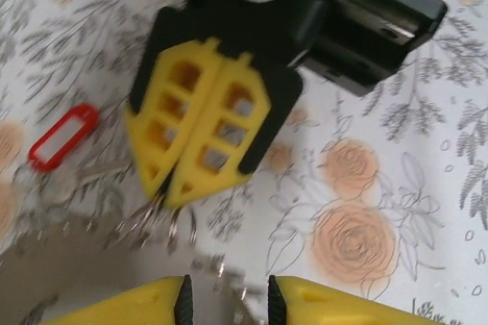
Next: overall length of the red-tagged key seen at x=78, y=122. I need it in centimeters. Roughly is fine. -> About 5 cm.
